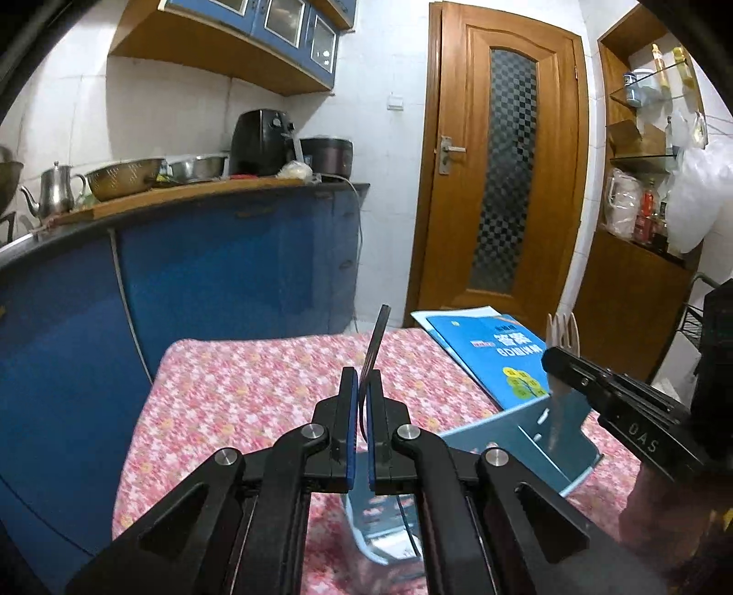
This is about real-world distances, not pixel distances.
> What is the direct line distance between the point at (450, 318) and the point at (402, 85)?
50.8 in.
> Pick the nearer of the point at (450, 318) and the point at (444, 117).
The point at (450, 318).
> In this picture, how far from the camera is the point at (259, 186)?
22.4 in.
